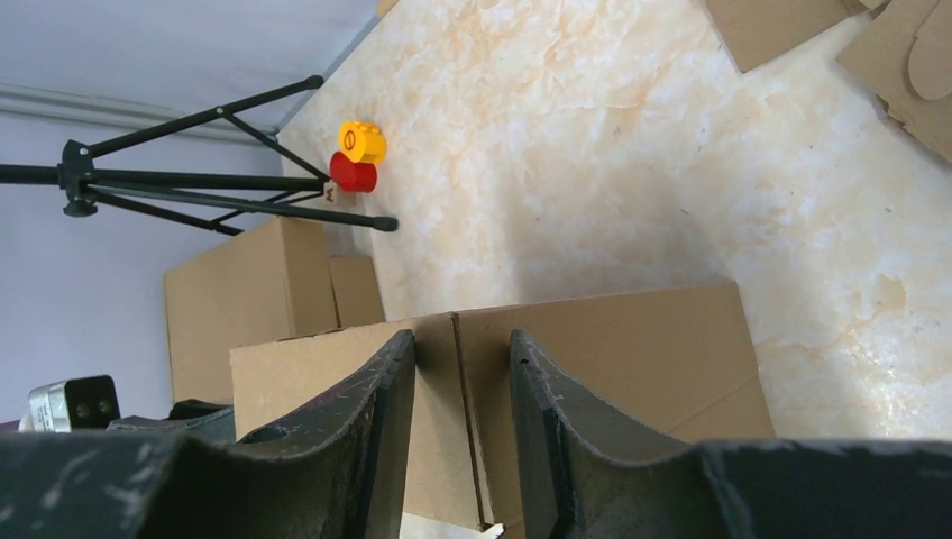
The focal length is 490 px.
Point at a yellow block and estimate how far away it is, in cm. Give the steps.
Location: (362, 140)
Edges: (339, 139), (387, 144)
Size in the image = √((387 - 339)² + (144 - 139)²) = 48 px
Physical size ≈ 6.1 cm
Depth = focal length · physical size / size in the image = 490 · 6.1 / 48 = 62.3 cm
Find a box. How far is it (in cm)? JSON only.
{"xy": [263, 291], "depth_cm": 53.7}
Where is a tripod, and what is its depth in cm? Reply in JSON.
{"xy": [93, 185], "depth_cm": 47.3}
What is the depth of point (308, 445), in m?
0.067
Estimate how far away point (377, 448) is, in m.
0.082
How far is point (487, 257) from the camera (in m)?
0.480
